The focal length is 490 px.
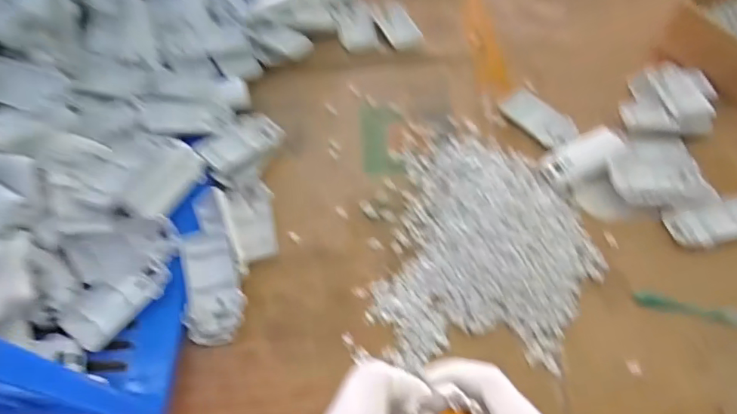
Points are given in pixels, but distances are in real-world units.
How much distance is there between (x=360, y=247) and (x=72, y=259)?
273 mm

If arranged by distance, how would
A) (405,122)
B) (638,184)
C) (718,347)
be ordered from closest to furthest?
1. (718,347)
2. (638,184)
3. (405,122)

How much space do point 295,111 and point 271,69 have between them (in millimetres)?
75

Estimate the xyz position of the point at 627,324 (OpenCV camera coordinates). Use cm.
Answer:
(24.9, 11.3, 46.0)

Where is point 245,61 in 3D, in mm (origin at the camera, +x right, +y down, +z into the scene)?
(-154, -184, 631)

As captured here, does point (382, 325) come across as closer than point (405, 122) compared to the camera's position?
Yes

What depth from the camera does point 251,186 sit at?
1.809 ft

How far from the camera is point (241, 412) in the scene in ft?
1.45

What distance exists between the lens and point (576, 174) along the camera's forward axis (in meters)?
0.54

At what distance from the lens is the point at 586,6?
2.313 feet

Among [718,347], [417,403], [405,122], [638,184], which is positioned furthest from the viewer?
[405,122]

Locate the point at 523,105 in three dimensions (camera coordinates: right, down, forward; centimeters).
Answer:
(19.0, -12.5, 59.9)

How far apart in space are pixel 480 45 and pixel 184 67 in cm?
38.2

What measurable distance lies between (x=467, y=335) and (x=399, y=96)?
312mm

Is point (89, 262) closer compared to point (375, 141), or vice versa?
point (89, 262)

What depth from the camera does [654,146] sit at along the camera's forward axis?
544 mm

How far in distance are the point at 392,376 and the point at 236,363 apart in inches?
8.32

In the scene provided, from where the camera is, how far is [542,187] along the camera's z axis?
0.54 meters

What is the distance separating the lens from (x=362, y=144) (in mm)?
585

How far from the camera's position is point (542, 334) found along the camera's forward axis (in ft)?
1.50

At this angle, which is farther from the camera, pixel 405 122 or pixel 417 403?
pixel 405 122

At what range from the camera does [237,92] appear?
606mm

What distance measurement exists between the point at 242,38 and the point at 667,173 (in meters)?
0.53
